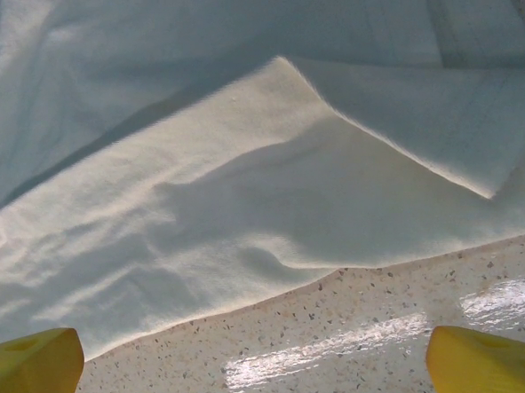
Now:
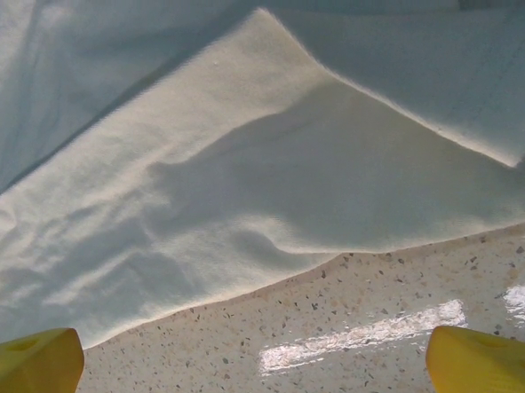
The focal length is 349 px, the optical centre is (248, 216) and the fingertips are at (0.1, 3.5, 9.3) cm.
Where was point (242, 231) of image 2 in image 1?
[249, 248]
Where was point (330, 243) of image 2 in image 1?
[331, 259]
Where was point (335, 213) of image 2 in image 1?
[335, 232]
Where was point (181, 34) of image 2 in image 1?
[193, 67]
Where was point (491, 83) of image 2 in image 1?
[472, 131]
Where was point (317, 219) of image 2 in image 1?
[319, 238]
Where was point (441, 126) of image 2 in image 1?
[432, 163]
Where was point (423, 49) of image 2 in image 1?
[416, 98]
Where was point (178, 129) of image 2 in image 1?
[188, 153]
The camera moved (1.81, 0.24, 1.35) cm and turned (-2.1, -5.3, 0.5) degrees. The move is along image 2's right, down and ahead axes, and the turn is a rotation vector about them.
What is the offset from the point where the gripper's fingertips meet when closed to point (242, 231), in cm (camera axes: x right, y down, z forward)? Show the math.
Match in image 1: (249, 248)
Lens distortion: small
Without the rotation = (249, 248) rotated by (2.1, 5.3, -0.5) degrees = (282, 235)
Parallax in x = 282 − 242 = 40 px
Pixels from centre = 282 − 248 = 34 px
Depth = (focal length × move right − pixels from centre × move ahead) / parallax = (349 × 1.81 − 34 × 1.35) / 40 = (631.69 − 45.9) / 40 = 585.79 / 40 = 14.6 cm
Right of the camera = (x − centre x) × depth / focal length = (242 − 248) × 14.6 / 349 = -0.3 cm
Down from the camera = (y − centre y) × depth / focal length = (231 − 216) × 14.6 / 349 = 0.6 cm
From the fingertips = (right, down, depth) − fingertips = (-0.3, 0.6, 14.6) − (0.1, 3.5, 9.3) = (-0.4, -2.9, 5.3) cm
Would the fingertips close on that exact spot? no
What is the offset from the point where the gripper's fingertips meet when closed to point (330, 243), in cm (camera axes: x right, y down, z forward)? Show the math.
Match in image 1: (331, 259)
Lens distortion: small
Without the rotation = (331, 259) rotated by (2.1, 5.3, -0.5) degrees = (366, 246)
Parallax in x = 366 − 330 = 36 px
Pixels from centre = 366 − 248 = 118 px
Depth = (focal length × move right − pixels from centre × move ahead) / parallax = (349 × 1.81 − 118 × 1.35) / 36 = (631.69 − 159.3) / 36 = 472.39 / 36 = 13.1 cm
Right of the camera = (x − centre x) × depth / focal length = (330 − 248) × 13.1 / 349 = 3.1 cm
Down from the camera = (y − centre y) × depth / focal length = (243 − 216) × 13.1 / 349 = 1.0 cm
From the fingertips = (right, down, depth) − fingertips = (3.1, 1.0, 13.1) − (0.1, 3.5, 9.3) = (3.0, -2.5, 3.8) cm
Would the fingertips close on that exact spot? no
